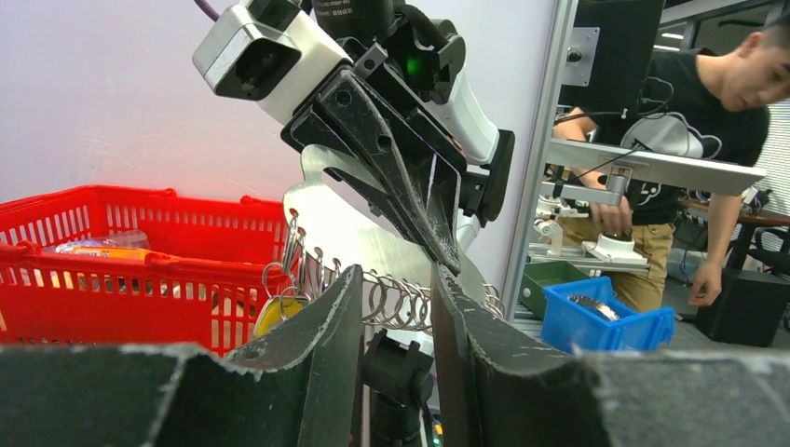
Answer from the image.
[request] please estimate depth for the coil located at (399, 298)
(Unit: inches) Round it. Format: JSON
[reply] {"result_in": 7}
